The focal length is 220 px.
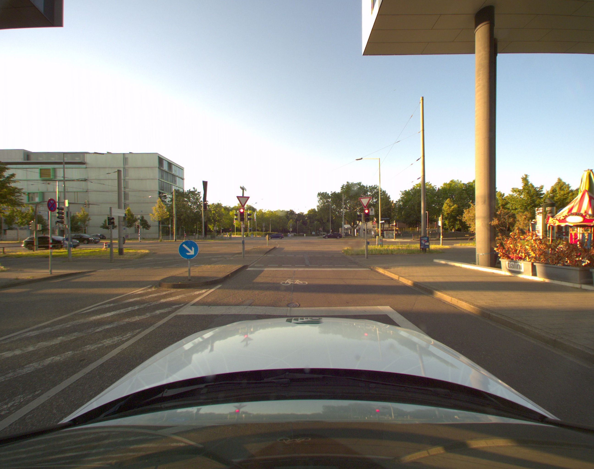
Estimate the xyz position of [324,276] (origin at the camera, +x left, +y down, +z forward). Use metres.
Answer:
(-0.87, 1.58, 8.16)

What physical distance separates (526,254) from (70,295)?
1340 centimetres

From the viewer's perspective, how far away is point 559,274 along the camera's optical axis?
5930 millimetres

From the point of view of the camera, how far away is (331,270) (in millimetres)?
9501

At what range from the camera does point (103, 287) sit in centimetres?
697

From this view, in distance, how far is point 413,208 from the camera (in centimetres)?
5901

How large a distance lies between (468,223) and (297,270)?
8433 mm

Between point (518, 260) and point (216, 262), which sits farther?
point (216, 262)

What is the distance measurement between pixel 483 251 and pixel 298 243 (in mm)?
23282

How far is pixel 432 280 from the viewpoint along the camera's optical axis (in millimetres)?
6813

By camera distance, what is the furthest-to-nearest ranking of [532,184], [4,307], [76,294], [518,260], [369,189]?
[369,189] > [532,184] > [518,260] > [76,294] > [4,307]

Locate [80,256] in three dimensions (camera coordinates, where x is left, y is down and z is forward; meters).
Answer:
(16.24, 1.68, 16.32)

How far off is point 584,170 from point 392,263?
8.75m

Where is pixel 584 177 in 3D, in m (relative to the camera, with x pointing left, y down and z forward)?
(-12.09, -2.35, 9.47)

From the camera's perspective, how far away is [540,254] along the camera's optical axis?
6375mm

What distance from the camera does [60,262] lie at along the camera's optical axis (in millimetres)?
14096

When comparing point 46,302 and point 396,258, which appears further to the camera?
point 396,258

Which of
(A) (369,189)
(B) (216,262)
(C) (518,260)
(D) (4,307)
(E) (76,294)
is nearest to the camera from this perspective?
(D) (4,307)

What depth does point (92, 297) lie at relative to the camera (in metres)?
5.85

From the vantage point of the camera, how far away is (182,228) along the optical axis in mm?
71606

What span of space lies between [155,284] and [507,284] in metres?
10.3

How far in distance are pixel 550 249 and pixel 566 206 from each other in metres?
3.12

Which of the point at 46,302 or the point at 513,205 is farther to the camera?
the point at 513,205
